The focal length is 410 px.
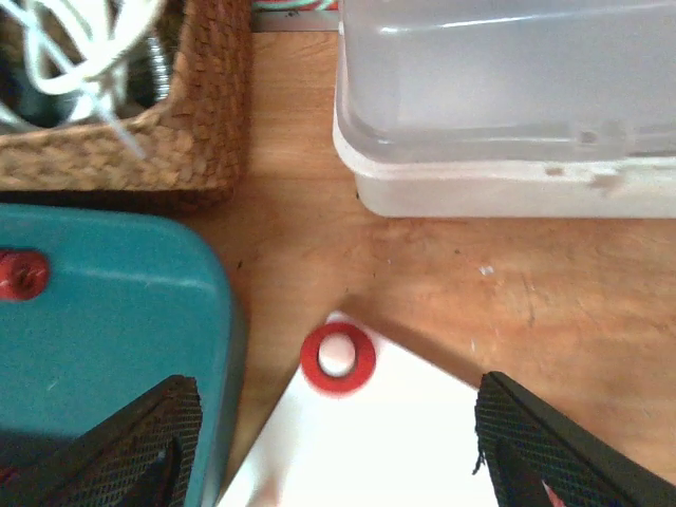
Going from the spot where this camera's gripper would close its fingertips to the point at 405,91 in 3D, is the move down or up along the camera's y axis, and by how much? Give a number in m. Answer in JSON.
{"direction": "up", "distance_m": 0.089}

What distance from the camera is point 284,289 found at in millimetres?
240

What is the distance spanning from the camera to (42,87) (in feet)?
0.64

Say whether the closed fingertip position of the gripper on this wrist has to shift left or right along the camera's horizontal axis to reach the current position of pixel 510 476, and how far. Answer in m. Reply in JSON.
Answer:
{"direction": "right", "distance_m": 0.034}

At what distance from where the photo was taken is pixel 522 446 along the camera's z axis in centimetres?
7.4

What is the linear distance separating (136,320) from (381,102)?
185 mm

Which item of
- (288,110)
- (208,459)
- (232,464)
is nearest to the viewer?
(208,459)

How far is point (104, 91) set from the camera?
0.19 meters

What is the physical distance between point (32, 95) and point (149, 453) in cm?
23.7

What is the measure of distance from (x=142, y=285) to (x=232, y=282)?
5.4 cm

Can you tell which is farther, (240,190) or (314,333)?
(240,190)

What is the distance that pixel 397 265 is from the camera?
0.781 feet

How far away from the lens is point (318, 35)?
0.29 metres

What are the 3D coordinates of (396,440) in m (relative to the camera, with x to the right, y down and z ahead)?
(0.030, 0.091, 0.196)

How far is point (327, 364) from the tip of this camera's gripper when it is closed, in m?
0.06

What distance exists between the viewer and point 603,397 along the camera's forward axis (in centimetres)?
20.7

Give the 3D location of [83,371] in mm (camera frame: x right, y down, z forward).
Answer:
(-143, 68, 232)

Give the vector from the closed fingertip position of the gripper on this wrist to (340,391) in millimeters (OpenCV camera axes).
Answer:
(2, 22, 67)

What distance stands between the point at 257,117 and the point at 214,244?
0.09 meters

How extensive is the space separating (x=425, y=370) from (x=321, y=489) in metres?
0.07

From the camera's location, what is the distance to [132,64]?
0.20m

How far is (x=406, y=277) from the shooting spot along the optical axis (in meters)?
0.23

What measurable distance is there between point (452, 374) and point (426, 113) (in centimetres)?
13.6

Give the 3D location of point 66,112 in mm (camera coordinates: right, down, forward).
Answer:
(-145, -75, 220)

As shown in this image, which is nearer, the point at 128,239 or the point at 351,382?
the point at 351,382

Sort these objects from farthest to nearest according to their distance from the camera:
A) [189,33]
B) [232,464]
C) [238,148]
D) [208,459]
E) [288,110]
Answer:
[288,110], [238,148], [232,464], [189,33], [208,459]

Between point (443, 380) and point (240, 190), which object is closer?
point (443, 380)
